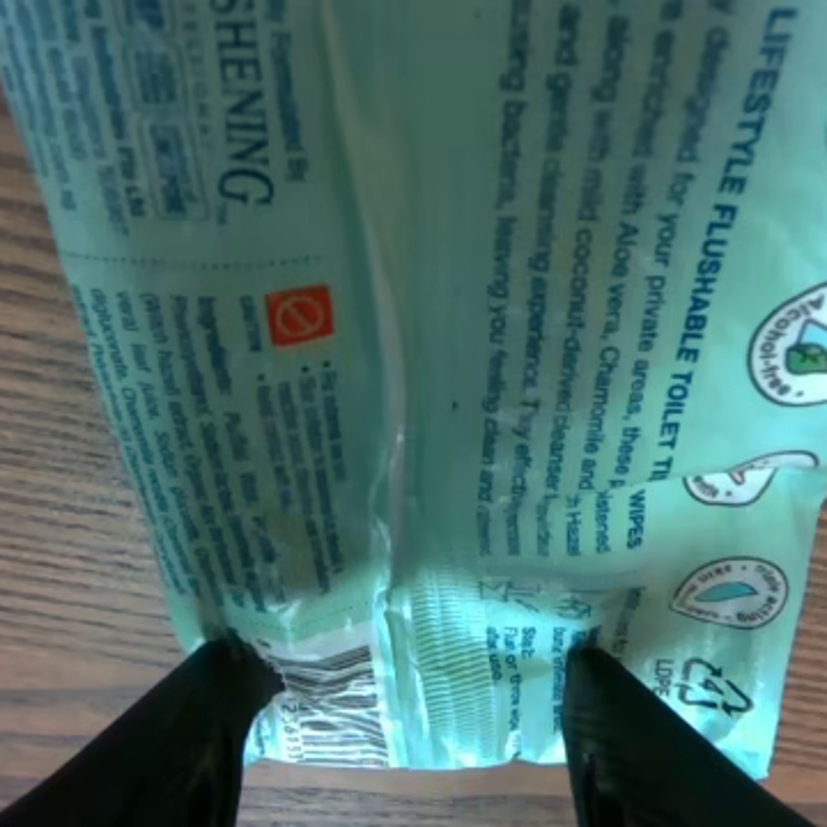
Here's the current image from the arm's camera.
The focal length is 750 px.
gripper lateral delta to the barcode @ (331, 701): 0.010 m left
